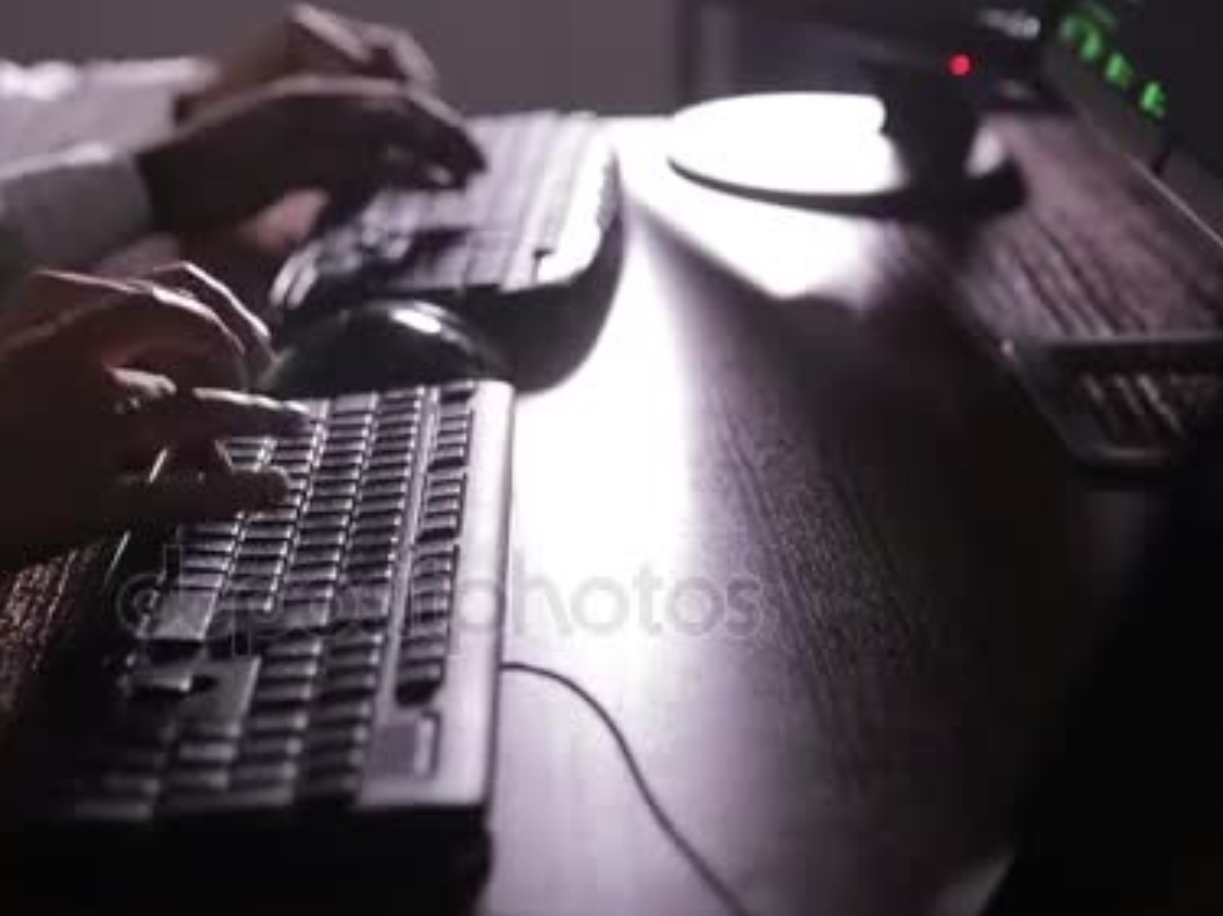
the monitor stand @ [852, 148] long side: 0.23 m
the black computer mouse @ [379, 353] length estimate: 0.12 m
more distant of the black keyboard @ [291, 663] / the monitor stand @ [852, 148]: the monitor stand
